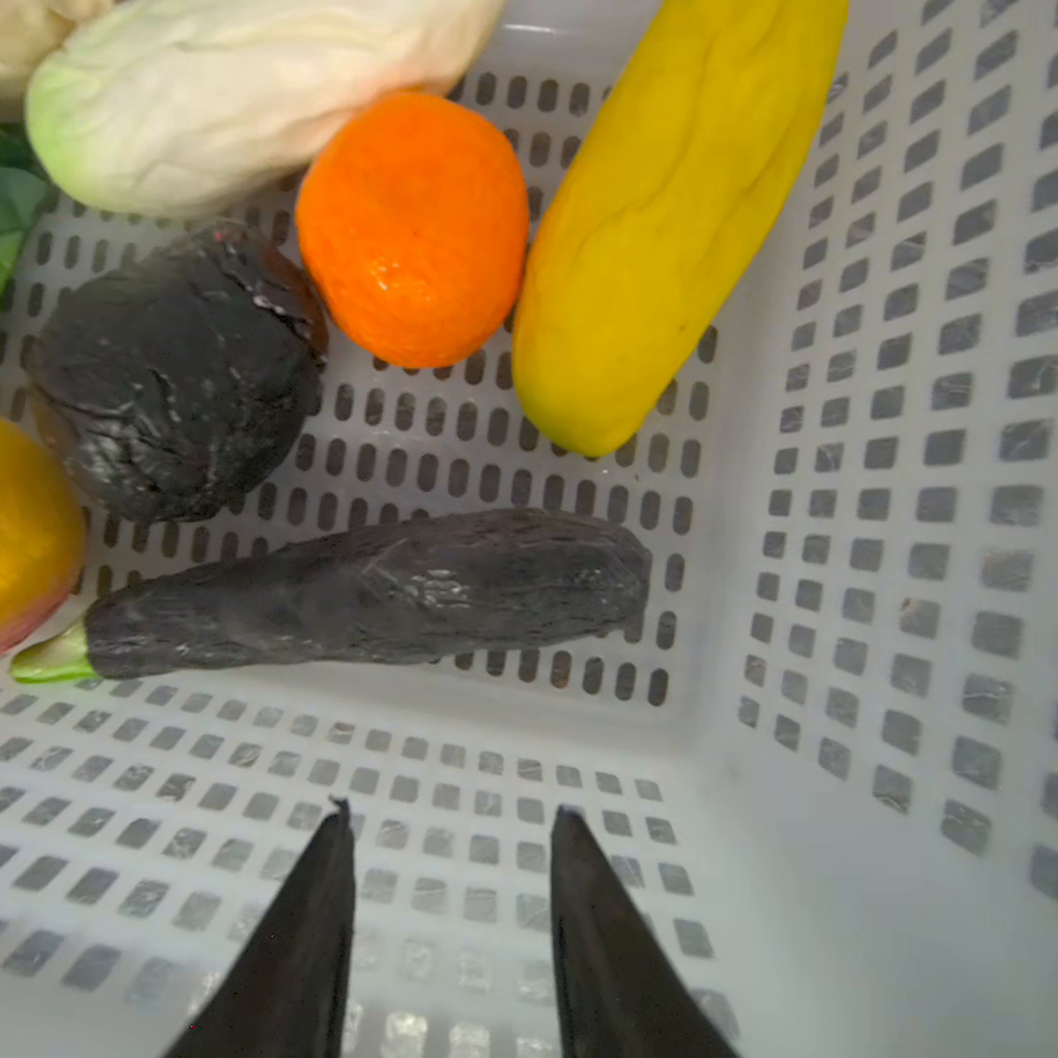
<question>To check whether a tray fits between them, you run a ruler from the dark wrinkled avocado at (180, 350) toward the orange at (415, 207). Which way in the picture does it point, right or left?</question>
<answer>right</answer>
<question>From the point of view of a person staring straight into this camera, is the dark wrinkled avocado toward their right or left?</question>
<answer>right</answer>
